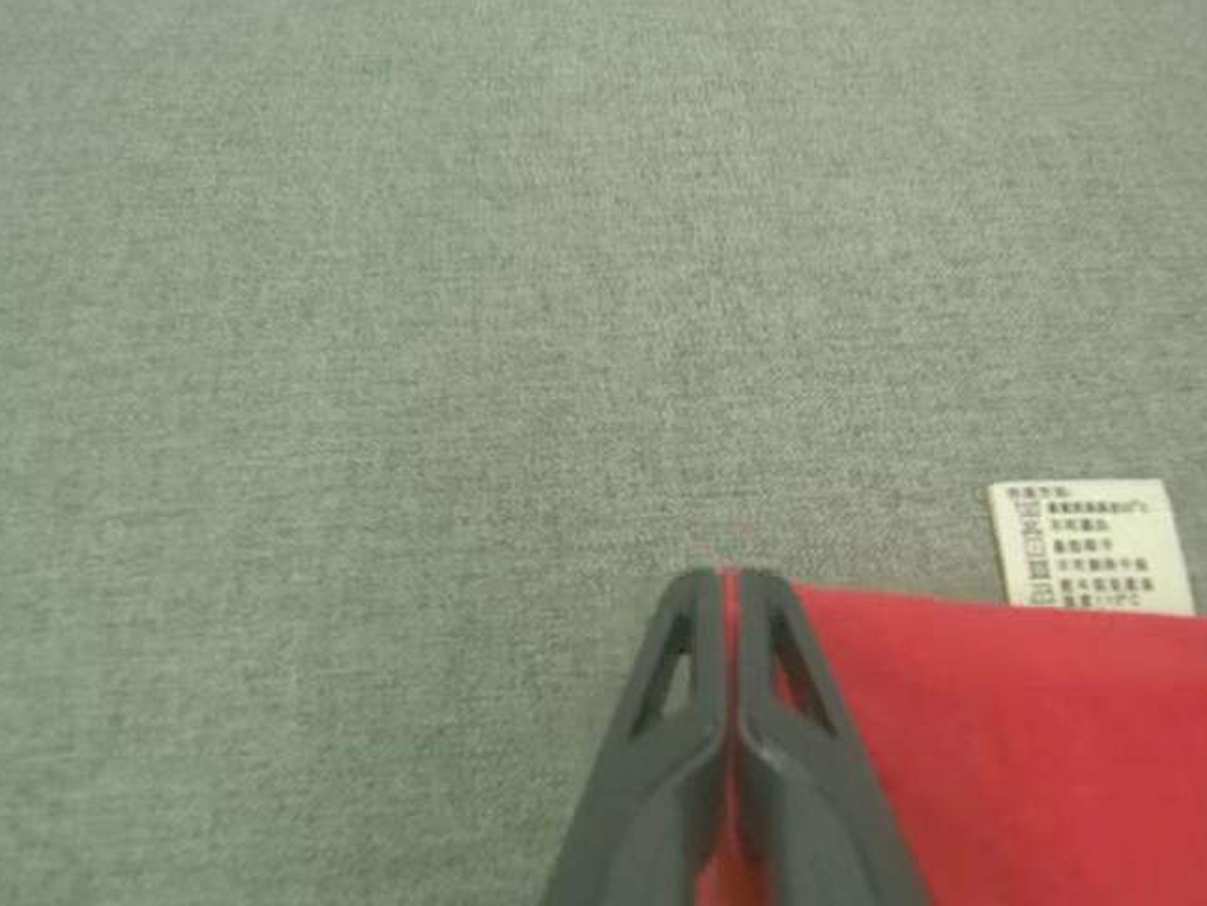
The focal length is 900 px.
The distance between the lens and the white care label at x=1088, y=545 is 125 millimeters.
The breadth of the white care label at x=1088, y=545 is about 27 millimeters.
